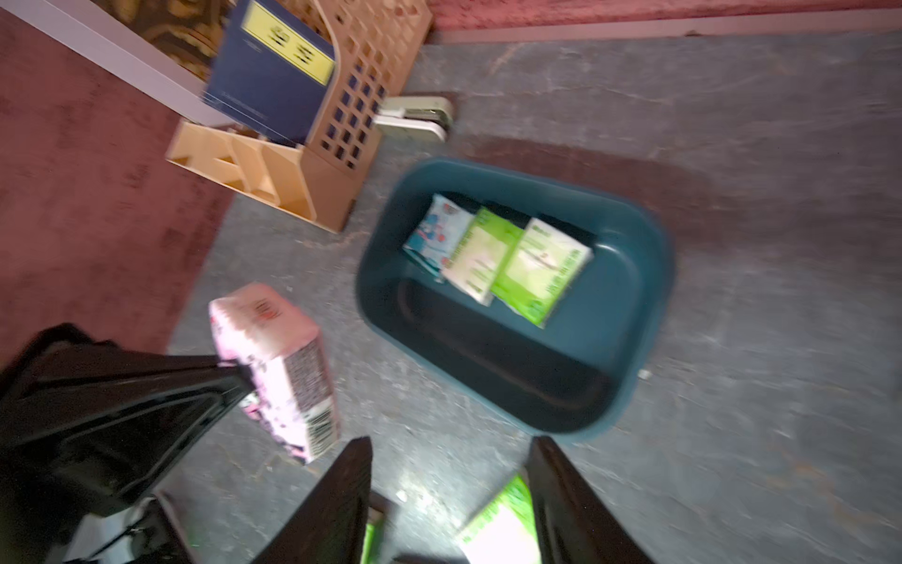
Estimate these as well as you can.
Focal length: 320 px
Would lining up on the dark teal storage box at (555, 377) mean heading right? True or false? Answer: true
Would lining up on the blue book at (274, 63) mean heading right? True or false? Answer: false
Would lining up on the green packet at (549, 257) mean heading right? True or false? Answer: true
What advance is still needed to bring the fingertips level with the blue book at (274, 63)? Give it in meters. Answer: The blue book at (274, 63): 0.368 meters.
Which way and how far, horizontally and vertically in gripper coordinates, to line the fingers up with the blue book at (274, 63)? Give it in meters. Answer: In the gripper's frame, pointing the fingers straight at the blue book at (274, 63) calls for a shift of 0.203 meters to the left and 0.130 meters up.
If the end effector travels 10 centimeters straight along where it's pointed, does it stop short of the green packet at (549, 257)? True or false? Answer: true
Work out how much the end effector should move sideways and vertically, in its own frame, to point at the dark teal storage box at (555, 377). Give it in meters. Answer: It's 0.092 meters to the right and 0.102 meters down in the gripper's frame.
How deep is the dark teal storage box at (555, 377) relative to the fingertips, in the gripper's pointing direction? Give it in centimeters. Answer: 14.1 centimeters from the fingertips.
